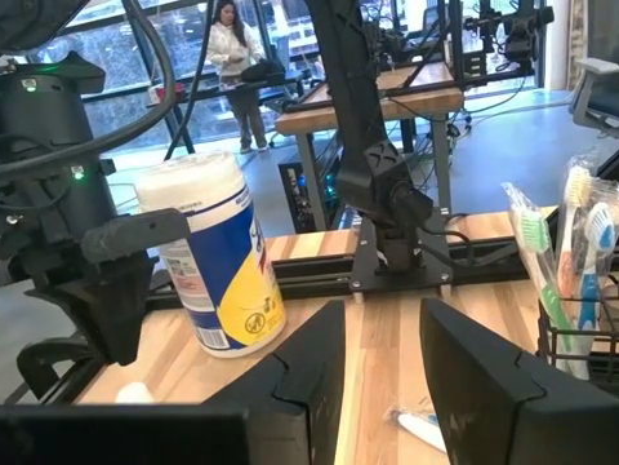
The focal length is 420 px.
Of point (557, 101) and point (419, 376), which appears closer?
point (419, 376)

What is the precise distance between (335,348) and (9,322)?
3.08 meters

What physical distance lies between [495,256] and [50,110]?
1.504 feet

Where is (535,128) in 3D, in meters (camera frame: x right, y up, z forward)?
(2.018, 0.927, 3.542)

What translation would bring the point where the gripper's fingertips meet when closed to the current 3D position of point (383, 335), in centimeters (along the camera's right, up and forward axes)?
(6.2, -9.3, 34.8)

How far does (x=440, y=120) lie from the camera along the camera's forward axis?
1678mm

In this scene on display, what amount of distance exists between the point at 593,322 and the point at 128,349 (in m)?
0.34

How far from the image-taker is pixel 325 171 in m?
2.23

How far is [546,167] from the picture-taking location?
277.8cm

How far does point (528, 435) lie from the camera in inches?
2.11

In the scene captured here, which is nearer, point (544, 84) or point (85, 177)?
point (85, 177)

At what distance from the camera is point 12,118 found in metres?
0.28

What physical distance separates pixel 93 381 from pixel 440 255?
437mm

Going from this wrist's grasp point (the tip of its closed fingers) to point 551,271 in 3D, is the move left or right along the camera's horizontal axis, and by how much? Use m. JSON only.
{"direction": "right", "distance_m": 0.140}

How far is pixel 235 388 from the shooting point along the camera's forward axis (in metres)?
0.06

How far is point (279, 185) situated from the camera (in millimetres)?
3647

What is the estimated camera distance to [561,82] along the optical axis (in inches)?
156.29

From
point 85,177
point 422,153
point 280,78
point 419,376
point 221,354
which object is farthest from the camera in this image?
point 280,78

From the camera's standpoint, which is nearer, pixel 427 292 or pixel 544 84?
pixel 427 292

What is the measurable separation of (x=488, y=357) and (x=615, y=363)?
34.7 centimetres

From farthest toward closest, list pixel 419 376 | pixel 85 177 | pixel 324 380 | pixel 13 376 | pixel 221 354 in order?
pixel 13 376, pixel 221 354, pixel 419 376, pixel 85 177, pixel 324 380

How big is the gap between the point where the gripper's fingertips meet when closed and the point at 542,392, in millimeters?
53

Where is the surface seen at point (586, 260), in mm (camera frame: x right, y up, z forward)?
(182, -18, 257)

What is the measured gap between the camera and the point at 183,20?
449.1cm

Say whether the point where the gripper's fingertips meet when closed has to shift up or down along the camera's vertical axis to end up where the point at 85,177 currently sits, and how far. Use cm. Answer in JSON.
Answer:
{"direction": "up", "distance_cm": 5.7}

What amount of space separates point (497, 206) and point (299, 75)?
2264 millimetres

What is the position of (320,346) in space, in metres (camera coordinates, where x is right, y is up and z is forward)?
(0.002, -0.021, 0.076)
